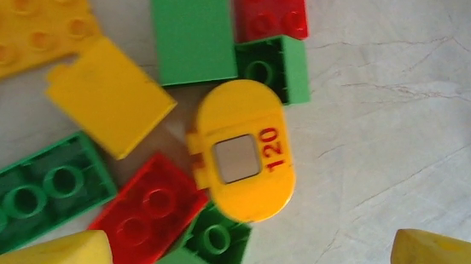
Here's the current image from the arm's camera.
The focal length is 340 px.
Which direction should the gripper move sideways to give the yellow-orange lego @ column 33, row 25 a wide berth? right
Horizontally in the photo, is the path from the yellow-orange lego @ column 33, row 25 to the green brick @ column 190, row 18 to the right or to the left? right
